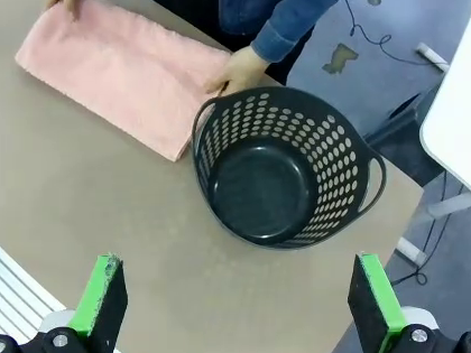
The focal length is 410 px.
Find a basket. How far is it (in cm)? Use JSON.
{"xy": [282, 164], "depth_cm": 76.2}
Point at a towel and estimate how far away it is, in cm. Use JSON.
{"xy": [132, 71], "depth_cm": 76.3}
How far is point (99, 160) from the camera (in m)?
0.74
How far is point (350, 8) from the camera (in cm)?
201.5
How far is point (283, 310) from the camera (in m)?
0.69
